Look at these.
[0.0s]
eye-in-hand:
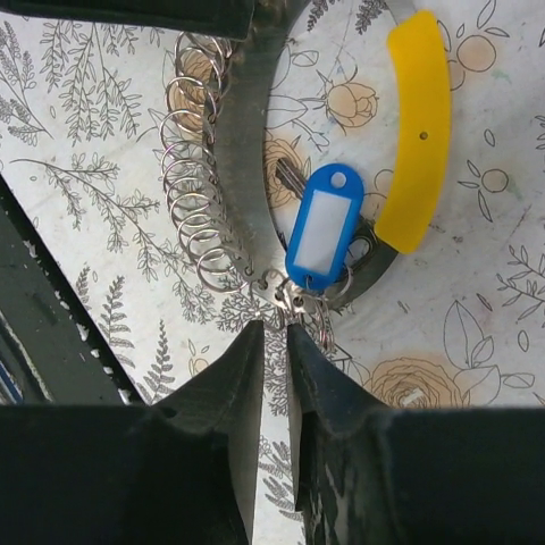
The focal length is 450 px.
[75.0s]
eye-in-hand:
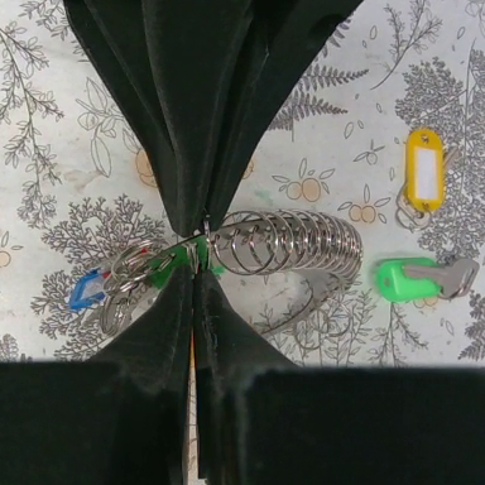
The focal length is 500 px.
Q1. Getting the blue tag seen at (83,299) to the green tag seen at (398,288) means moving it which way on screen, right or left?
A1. right

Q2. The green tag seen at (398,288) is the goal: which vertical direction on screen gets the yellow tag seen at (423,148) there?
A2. down

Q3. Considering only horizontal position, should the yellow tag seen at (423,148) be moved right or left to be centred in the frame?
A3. left

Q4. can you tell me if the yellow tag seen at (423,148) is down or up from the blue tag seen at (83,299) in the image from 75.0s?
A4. up

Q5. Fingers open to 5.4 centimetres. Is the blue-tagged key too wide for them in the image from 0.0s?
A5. no

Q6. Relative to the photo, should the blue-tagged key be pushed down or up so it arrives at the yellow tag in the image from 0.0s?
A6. up

